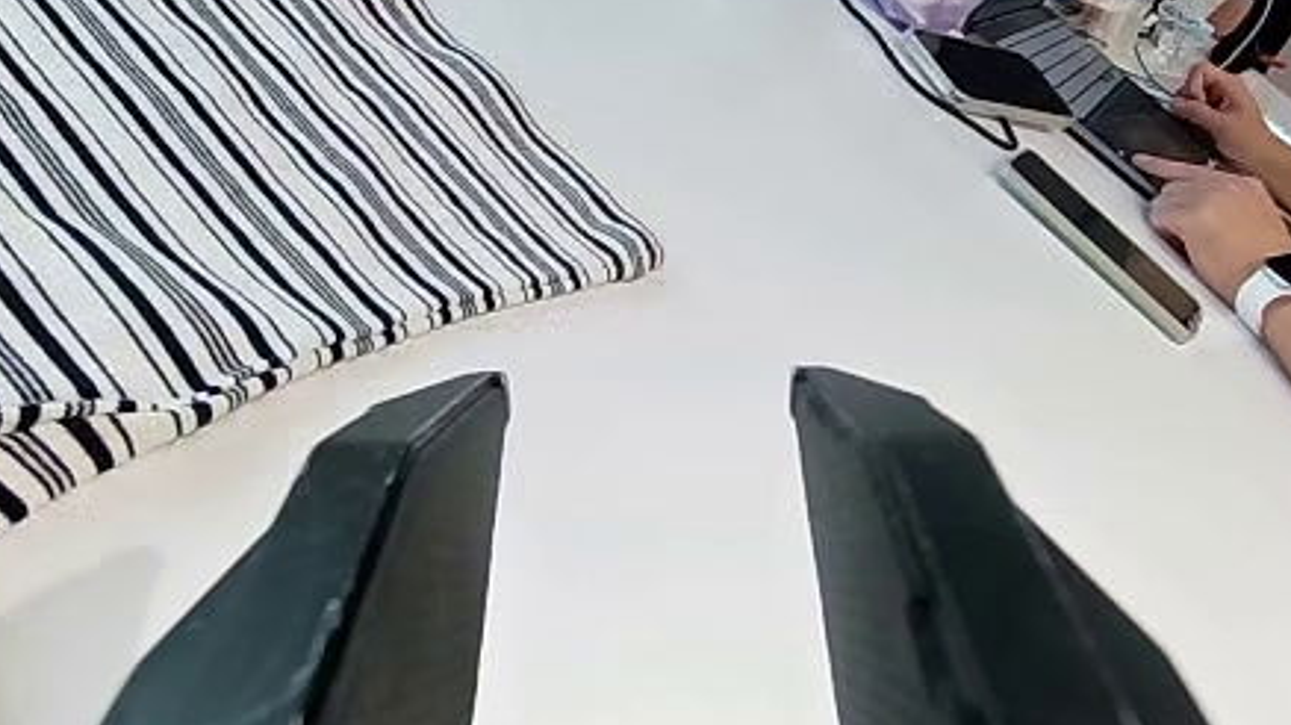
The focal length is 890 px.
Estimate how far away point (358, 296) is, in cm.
23.6
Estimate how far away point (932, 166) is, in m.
0.500
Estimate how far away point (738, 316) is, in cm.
31.7
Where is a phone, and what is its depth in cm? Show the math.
Pixel: (1030, 181)
Edges: (1008, 160), (1196, 331)
Apparent size = √((1196 - 1008)² + (331 - 160)²) = 254 px
Actual size ≈ 14.5 cm
Depth = focal length × actual size / apparent size = 890 × 14.5 / 254 = 50.8 cm
